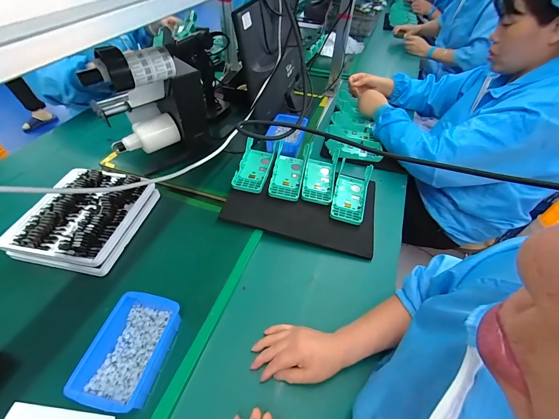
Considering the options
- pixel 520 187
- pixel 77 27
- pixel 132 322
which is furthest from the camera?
pixel 520 187

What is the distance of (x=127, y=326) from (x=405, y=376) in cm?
41.2

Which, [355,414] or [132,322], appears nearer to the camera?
[355,414]

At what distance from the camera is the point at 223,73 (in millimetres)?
1146

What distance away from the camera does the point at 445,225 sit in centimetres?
88.6

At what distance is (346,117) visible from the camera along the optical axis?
857 mm

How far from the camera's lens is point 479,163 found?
71.1cm

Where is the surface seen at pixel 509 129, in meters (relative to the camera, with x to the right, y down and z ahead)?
(0.534, -0.186, 0.634)

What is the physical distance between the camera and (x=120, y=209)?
568 mm

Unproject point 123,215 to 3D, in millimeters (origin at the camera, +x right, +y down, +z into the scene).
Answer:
(-323, 13, 564)

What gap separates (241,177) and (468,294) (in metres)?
0.514

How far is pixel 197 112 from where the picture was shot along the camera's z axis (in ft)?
2.318

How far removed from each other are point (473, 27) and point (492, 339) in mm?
1680

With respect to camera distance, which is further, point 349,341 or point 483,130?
point 483,130

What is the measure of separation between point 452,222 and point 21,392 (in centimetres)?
106.2

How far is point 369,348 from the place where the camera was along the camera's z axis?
1.320ft

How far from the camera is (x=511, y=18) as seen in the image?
0.656 meters

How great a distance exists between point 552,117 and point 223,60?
110.4 cm

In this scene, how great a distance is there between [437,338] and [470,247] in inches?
33.94

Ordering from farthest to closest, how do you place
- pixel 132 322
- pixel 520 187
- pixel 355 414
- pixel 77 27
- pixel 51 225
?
pixel 520 187 > pixel 51 225 > pixel 132 322 > pixel 355 414 > pixel 77 27

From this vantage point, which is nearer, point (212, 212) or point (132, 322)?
point (132, 322)

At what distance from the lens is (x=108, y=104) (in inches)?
24.51

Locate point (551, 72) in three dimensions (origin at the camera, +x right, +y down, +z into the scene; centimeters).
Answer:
(63.8, -32.3, 64.1)
